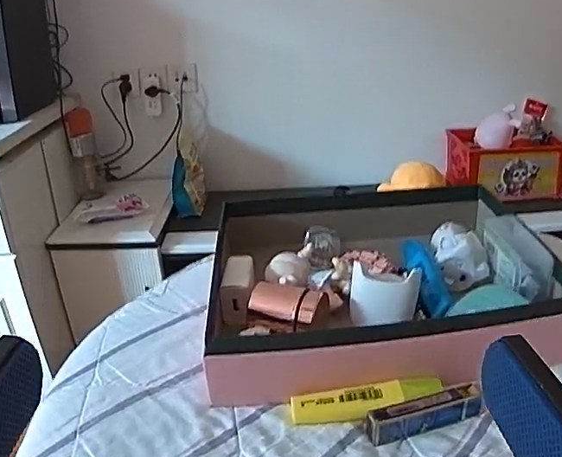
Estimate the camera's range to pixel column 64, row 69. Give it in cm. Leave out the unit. 145.8
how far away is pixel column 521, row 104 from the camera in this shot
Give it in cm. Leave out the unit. 151.2
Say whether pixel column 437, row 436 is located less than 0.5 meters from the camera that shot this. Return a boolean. True
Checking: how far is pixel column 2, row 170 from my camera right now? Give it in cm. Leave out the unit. 105.5
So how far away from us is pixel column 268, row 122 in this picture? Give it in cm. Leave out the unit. 153.2
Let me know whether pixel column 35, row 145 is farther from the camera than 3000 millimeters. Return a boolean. False
